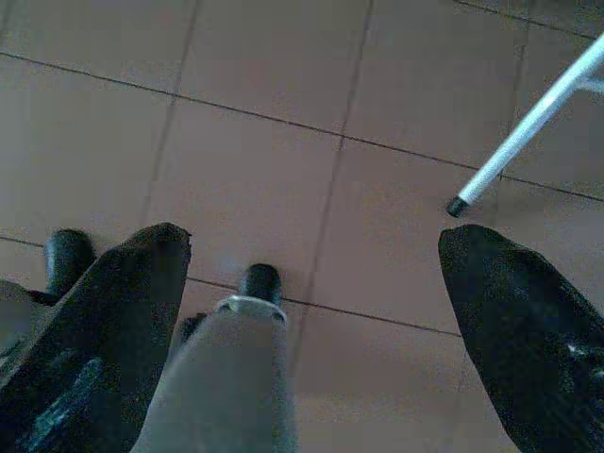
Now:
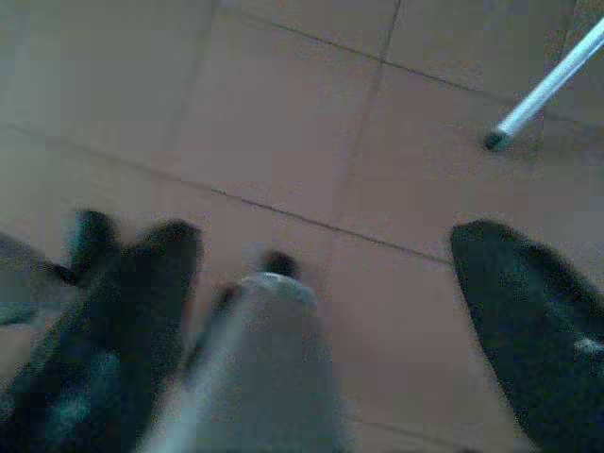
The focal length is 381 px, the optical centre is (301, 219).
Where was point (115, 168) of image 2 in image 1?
hidden
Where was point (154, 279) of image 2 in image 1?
on the gripper
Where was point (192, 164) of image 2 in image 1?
hidden
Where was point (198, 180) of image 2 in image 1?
hidden
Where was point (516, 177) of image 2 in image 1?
hidden
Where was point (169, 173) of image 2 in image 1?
hidden
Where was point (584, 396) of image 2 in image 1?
on the gripper
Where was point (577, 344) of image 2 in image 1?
on the gripper
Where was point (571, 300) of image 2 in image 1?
on the gripper
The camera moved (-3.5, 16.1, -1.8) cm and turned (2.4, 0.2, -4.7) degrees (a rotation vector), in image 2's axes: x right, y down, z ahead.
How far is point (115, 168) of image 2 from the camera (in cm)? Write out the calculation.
Match in image 1: hidden, so can't triangulate
Estimated depth ≈ 64.4 cm
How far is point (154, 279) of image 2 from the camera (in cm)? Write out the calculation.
Match in image 1: it moves with the camera, so can't triangulate
Estimated depth ≈ 7.3 cm
